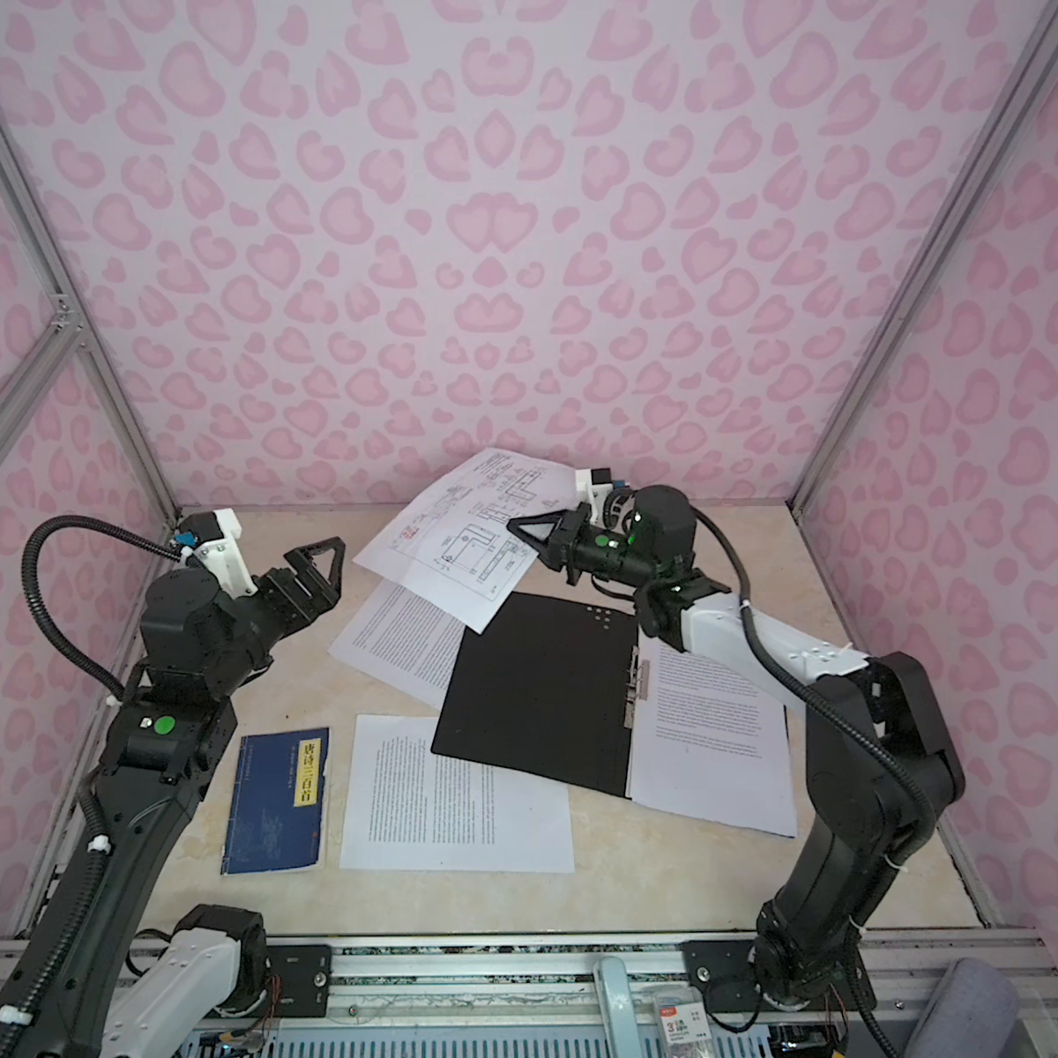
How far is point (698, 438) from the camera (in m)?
1.162
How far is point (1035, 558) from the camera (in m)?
0.788
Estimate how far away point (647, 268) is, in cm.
93.6
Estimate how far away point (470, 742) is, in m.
0.937
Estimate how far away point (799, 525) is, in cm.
124.4
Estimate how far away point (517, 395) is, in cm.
109.0
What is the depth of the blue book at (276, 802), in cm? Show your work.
Edges: (269, 874), (282, 731)
Real span ≈ 18.4 cm
Apparent span = √((282 - 269)² + (874 - 731)²) = 144 px
Focal length ≈ 660 px
Depth = focal length × real span / apparent span = 660 × 18.4 / 144 = 84.3 cm
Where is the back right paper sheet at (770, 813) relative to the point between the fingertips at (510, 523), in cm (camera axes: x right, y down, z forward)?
34.4, 38.1, 2.2
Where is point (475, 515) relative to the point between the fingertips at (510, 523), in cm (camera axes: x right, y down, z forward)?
-4.3, -1.2, 2.8
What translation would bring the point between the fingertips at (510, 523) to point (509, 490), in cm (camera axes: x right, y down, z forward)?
0.4, -4.8, 5.8
